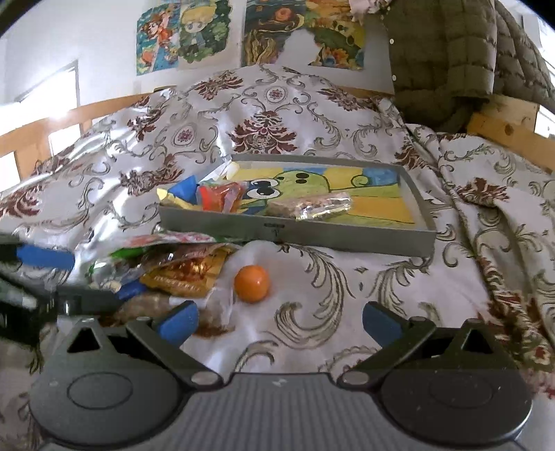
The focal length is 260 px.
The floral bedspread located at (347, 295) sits 211 mm from the camera.
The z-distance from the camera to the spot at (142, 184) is 408 mm.
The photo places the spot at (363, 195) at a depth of 397 mm.
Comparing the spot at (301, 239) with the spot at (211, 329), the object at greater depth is the spot at (301, 239).
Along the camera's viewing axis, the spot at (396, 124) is 610 mm out.
